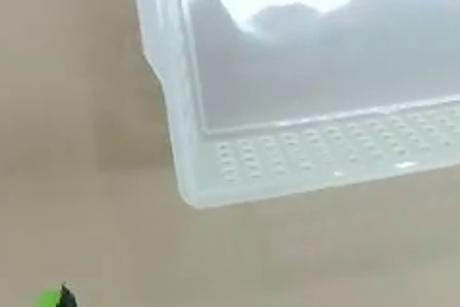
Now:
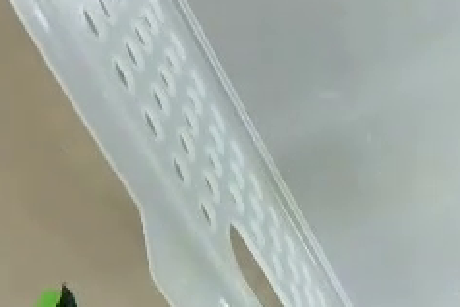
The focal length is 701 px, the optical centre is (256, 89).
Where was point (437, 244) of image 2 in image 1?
[262, 46]
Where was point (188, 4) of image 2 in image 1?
out of view
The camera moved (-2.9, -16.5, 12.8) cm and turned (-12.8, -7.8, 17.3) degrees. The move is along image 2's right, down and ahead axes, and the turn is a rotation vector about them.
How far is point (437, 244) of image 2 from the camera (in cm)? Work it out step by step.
Same point in image 1: (262, 46)
Lens distortion: too large to triangulate
Depth ≈ 23.0 cm
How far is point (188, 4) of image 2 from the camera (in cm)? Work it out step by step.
Same point in image 1: out of view, so can't triangulate
Depth ≈ 19.5 cm
